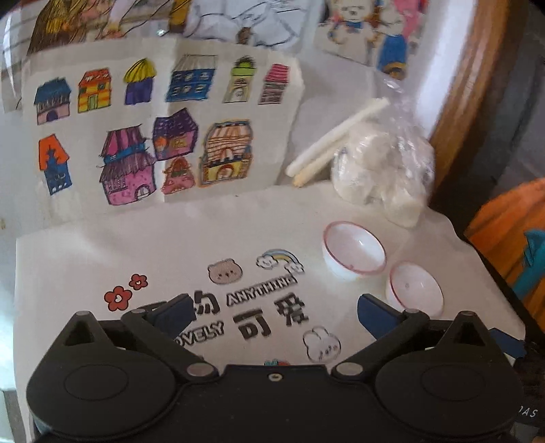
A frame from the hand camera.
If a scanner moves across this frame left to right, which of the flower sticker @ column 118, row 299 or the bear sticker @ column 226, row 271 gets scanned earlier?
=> the flower sticker
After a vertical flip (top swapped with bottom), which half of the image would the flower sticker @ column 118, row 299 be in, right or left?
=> left
